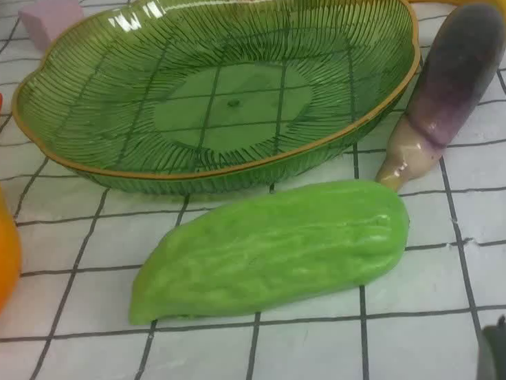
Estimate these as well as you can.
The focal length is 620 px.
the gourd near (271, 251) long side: 123 millimetres
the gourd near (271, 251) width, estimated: 48 millimetres
